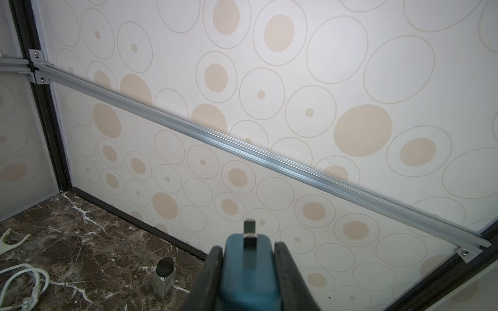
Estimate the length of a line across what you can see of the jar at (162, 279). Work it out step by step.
Physical span ≈ 10.8 cm
Edges: (158, 295), (170, 257)
Span in pixels = sqrt((170 - 158)^2 + (295 - 257)^2) = 40 px
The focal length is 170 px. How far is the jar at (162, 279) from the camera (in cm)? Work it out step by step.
Depth = focal length * physical span / span in pixels = 170 * 10.8 / 40 = 45.9 cm
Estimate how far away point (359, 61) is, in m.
0.320
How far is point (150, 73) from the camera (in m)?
0.441
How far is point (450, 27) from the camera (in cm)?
27.3
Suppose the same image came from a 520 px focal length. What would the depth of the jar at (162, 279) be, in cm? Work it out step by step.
Depth = focal length * physical span / span in pixels = 520 * 10.8 / 40 = 140.4 cm
